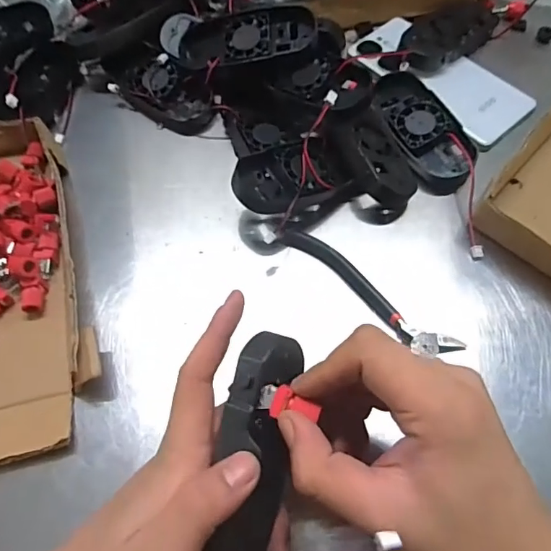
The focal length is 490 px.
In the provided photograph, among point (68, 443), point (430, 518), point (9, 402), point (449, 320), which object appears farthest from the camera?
point (449, 320)

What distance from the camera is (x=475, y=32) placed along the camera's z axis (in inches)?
17.52

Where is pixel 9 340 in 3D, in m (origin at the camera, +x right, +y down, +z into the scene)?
(-0.187, 0.046, 0.339)

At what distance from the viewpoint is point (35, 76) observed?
0.43 m

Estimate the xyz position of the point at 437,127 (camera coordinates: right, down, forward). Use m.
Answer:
(0.132, -0.120, 0.397)

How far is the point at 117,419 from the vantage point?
0.31 meters

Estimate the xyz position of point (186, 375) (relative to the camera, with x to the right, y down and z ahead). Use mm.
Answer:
(-42, 48, 233)

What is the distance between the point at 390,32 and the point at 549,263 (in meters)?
0.28

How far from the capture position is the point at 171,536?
0.622 feet

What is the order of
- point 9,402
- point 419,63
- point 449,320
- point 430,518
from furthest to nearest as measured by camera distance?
point 419,63, point 449,320, point 9,402, point 430,518

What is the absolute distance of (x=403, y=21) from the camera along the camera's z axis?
1.554ft

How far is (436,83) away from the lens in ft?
1.43

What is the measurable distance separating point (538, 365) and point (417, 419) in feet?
0.59

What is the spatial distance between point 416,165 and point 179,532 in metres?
0.31

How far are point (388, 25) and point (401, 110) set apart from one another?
0.408 feet

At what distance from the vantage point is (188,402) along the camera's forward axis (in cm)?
22.9

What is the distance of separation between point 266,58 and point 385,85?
0.12 m

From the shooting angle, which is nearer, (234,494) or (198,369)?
(234,494)

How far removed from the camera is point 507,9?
1.589 feet

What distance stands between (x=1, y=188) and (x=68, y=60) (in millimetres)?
148

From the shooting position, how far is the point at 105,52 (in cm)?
43.5
